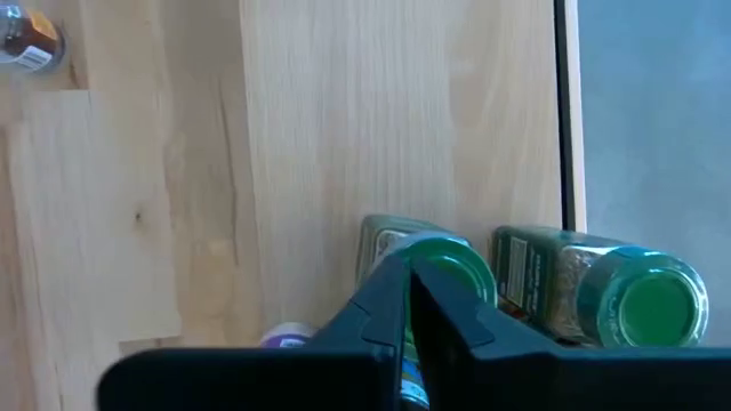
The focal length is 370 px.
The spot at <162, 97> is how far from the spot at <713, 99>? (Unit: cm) 154.1 centimeters
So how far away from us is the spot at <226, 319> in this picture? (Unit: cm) 26.8 centimeters
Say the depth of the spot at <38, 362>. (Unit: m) 0.258 meters
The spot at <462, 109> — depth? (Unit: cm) 23.1 centimeters
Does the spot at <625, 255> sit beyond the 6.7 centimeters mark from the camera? yes
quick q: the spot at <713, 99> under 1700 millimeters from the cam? yes
